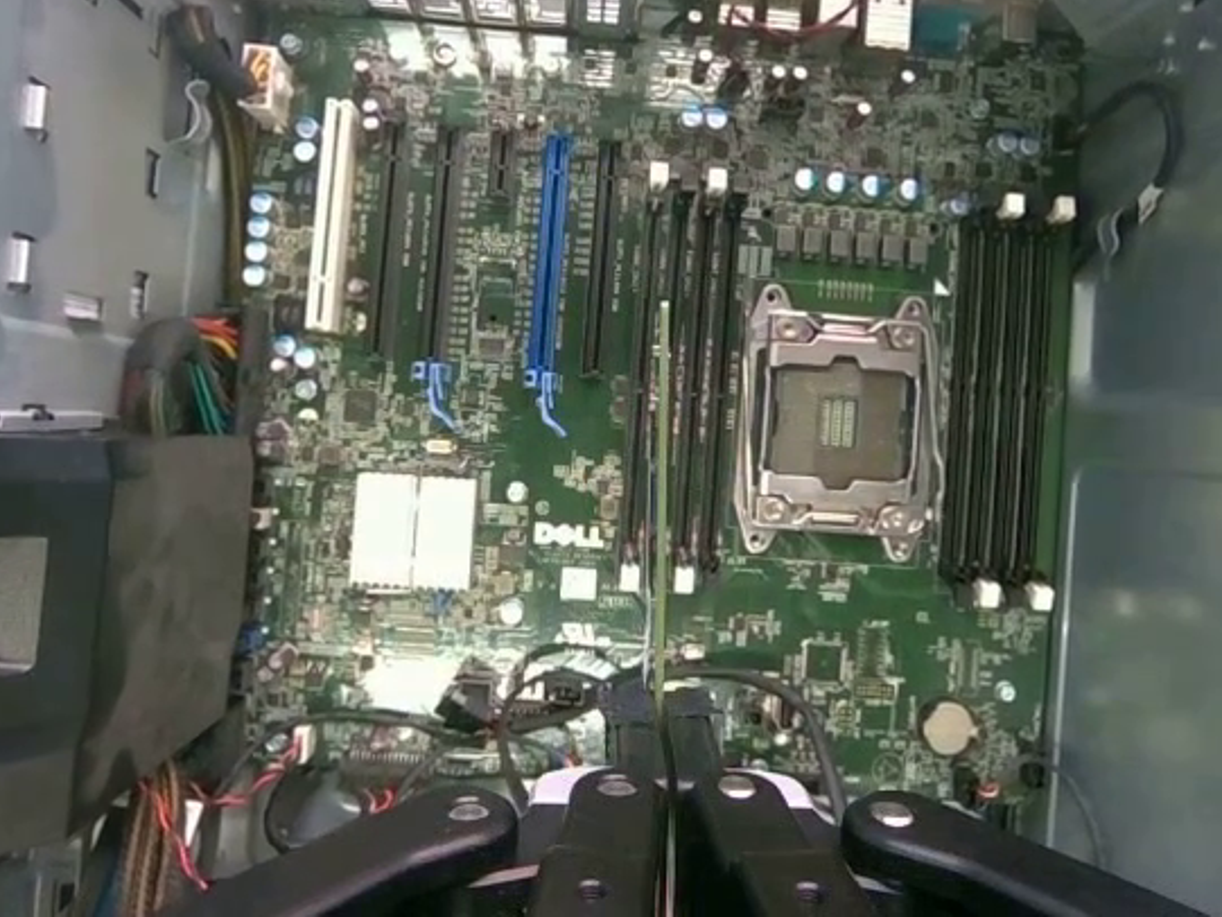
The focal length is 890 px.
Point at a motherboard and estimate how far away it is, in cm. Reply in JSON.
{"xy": [491, 217], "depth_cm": 34.3}
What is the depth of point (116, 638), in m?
0.226
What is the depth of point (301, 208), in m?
0.338
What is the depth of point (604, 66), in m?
0.348
